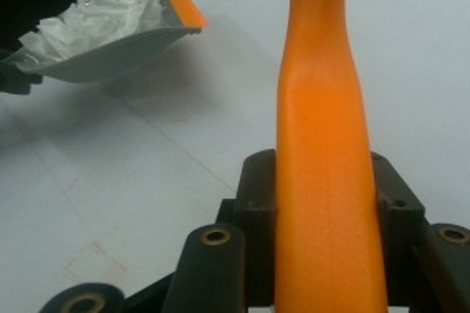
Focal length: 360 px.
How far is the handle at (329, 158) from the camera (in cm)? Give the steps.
True size ~ 2.3 cm
Edge pixels: (277, 158), (371, 158)
Apparent size = 371 - 277 = 94 px
Depth = focal length * true size / apparent size = 360 * 2.3 / 94 = 8.8 cm
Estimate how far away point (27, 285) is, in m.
0.241
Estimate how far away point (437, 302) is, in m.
0.067
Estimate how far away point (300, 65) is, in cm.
10.0
